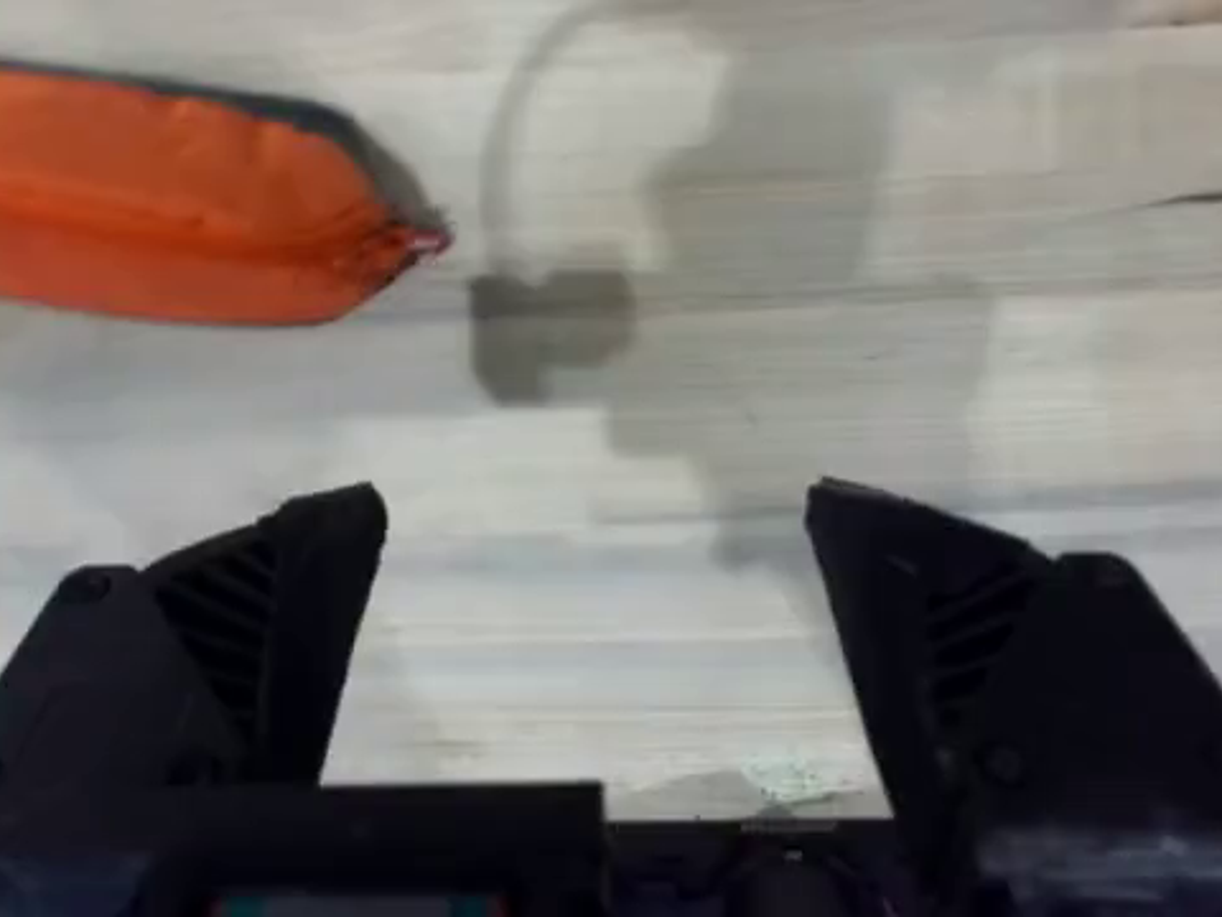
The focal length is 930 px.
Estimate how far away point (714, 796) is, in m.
0.43
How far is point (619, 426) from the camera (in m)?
0.38
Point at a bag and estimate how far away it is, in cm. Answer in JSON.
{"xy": [146, 199], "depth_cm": 27.0}
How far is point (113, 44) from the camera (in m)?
0.34
